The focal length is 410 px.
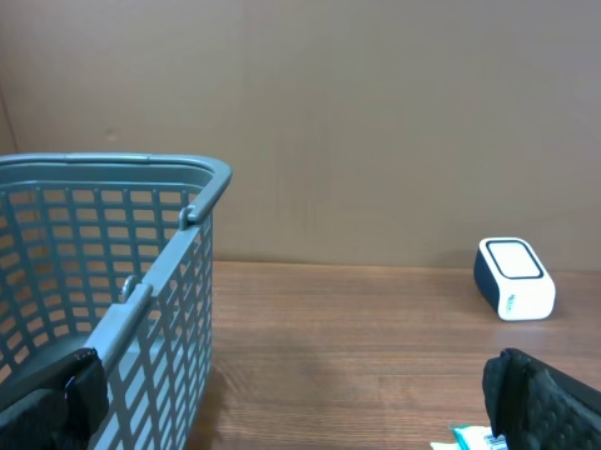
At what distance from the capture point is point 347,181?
0.716 meters

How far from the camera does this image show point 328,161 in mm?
702

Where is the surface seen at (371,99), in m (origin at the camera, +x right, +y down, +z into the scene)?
(0.114, -0.202, 0.653)

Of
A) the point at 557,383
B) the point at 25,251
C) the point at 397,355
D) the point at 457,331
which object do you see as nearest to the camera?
the point at 557,383

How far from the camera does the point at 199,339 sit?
0.408 meters

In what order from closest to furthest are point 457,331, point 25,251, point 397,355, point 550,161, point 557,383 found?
point 557,383 → point 25,251 → point 397,355 → point 457,331 → point 550,161

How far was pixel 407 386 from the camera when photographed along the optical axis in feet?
1.682

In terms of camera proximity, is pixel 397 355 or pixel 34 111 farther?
pixel 34 111

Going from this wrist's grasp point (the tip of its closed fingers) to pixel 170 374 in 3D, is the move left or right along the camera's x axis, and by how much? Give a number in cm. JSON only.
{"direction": "left", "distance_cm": 10.1}

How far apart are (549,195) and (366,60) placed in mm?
393

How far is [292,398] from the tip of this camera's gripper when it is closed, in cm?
44.0

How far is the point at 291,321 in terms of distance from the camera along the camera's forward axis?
2.073 ft

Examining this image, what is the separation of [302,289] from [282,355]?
0.163 m

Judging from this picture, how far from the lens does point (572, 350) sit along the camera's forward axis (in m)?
0.569

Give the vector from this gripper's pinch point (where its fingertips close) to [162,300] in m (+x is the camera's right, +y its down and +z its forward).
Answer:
(-0.091, 0.016, 0.173)

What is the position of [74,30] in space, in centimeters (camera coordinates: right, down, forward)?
(-35.9, -30.9, 64.1)

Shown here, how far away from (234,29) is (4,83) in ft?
1.352

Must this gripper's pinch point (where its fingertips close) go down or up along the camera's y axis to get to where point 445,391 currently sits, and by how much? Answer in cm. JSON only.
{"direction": "down", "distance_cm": 17.5}

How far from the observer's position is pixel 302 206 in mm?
742

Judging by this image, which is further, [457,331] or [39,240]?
[457,331]

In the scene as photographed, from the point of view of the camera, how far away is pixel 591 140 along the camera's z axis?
2.144ft

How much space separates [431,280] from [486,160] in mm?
228

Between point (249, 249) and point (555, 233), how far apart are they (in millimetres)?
562

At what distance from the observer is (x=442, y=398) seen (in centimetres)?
49.6

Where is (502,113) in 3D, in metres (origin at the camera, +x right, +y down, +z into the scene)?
(0.324, -0.179, 0.646)

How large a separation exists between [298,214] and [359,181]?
4.97 inches

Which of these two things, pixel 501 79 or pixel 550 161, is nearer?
pixel 501 79
